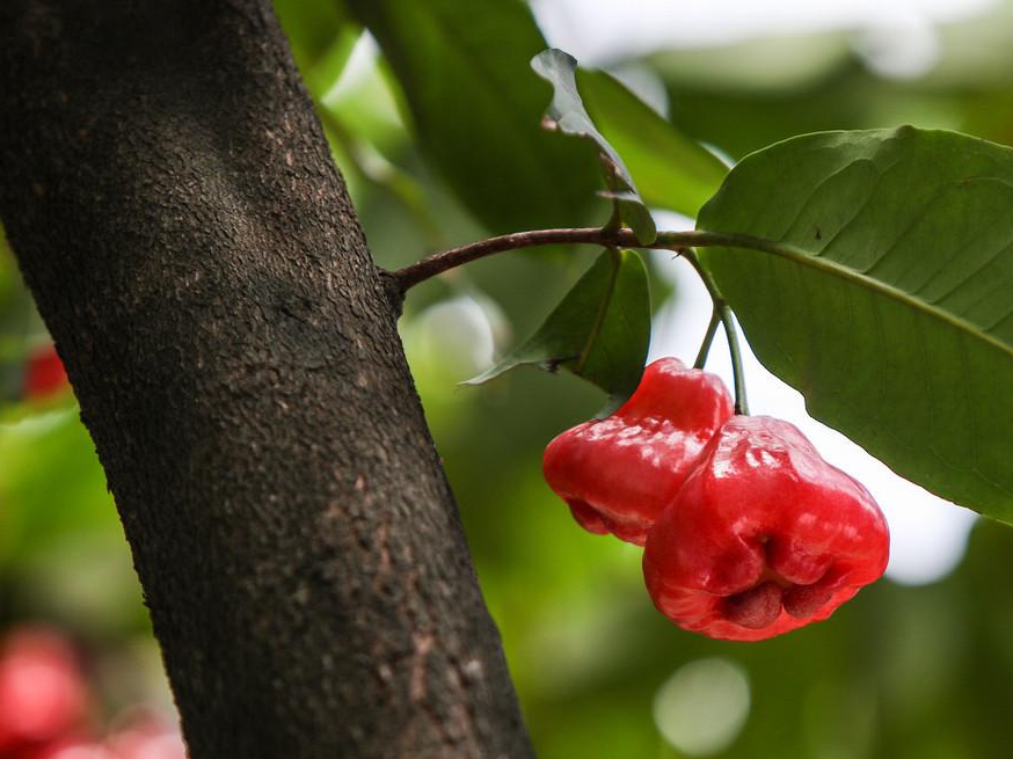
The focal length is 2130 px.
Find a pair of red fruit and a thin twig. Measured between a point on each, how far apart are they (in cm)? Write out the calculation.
Pair of red fruit: at (720, 508), depth ≈ 43.7 cm
Thin twig: at (509, 246), depth ≈ 42.0 cm
Gap across the image ≈ 6.7 cm
Depth gap = 43.7 - 42.0 = 1.7 cm
Straight-line distance = √(gap across the image² + depth gap²) = √(6.7² + 1.7²) = 6.9 cm
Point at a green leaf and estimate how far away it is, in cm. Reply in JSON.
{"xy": [970, 322], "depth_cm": 43.6}
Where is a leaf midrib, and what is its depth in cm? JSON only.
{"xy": [905, 300], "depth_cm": 44.1}
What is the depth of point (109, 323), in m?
0.39
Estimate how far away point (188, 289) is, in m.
0.39
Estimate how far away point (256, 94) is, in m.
0.42
